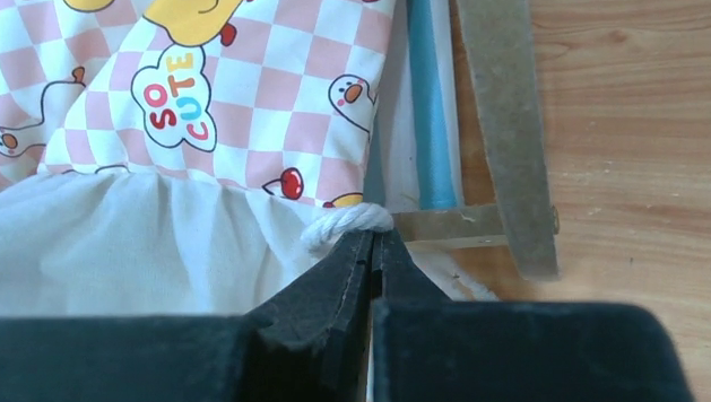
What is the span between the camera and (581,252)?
278 millimetres

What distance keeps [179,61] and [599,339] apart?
0.194m

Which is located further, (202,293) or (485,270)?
(485,270)

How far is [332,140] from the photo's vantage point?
0.181 metres

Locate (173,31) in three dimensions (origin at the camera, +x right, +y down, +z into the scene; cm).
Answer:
(-7.2, -6.8, 19.5)

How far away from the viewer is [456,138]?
217 mm

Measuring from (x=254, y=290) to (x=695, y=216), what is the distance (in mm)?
240

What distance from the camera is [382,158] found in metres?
0.224

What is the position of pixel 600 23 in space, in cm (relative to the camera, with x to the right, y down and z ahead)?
(15.9, -11.5, 29.5)

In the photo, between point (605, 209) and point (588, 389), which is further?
point (605, 209)

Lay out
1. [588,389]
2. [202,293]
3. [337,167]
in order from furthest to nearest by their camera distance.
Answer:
[202,293], [337,167], [588,389]

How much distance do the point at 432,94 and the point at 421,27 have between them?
0.033 metres

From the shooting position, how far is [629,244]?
10.57 inches

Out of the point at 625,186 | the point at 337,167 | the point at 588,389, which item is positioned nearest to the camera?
the point at 588,389

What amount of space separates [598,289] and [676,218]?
0.196ft

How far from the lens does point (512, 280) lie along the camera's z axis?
0.289 m

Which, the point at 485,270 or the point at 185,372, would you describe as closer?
the point at 185,372

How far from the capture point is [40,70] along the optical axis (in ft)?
0.720

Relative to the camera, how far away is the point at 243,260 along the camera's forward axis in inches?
7.83

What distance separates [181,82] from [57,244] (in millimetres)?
86

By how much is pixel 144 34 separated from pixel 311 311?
0.164 metres

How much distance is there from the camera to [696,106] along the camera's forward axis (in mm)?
265

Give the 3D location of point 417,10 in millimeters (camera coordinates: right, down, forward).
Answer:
(30, -90, 223)
